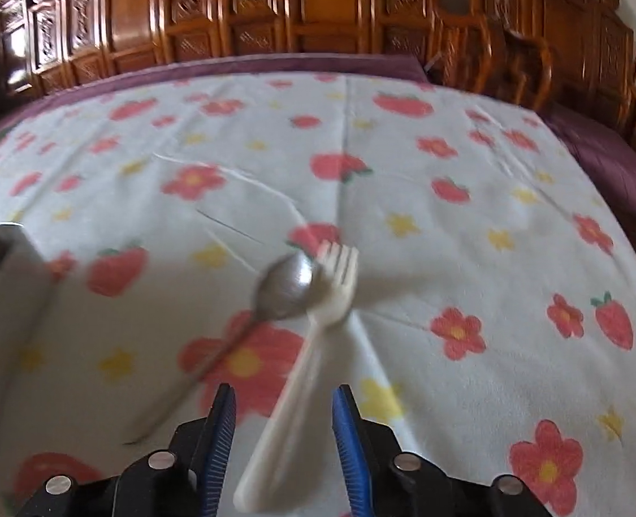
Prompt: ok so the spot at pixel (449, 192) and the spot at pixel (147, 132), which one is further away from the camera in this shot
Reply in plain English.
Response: That's the spot at pixel (147, 132).

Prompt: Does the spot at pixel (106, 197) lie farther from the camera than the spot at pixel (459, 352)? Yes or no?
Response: yes

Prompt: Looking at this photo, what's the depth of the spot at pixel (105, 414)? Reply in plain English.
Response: Depth: 0.148 metres.

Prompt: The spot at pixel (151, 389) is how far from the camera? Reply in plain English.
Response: Roughly 0.161 metres.

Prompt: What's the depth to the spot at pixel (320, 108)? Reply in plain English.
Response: Somewhere near 0.394 metres.

